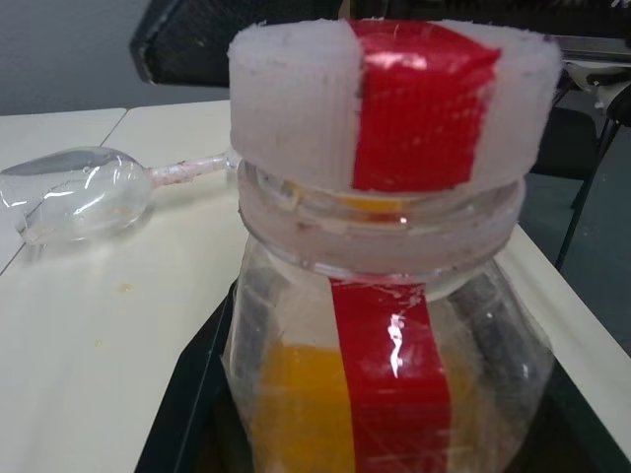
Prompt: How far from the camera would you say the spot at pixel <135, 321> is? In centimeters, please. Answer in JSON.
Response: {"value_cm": 25.4}

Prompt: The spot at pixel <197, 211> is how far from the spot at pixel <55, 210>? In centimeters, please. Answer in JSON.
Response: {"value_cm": 11.0}

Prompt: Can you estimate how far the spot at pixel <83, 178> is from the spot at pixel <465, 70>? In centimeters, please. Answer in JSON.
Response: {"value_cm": 32.6}

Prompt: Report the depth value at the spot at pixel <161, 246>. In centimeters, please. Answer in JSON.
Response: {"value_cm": 30.9}

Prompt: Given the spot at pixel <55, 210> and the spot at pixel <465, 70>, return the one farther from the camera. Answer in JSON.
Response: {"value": "spot at pixel <55, 210>"}

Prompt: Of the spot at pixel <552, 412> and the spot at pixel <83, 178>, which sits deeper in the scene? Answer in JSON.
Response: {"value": "spot at pixel <83, 178>"}

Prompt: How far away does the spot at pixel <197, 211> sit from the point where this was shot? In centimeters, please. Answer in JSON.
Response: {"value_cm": 34.3}

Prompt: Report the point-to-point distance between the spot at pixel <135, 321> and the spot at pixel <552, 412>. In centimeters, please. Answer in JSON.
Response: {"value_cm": 24.8}

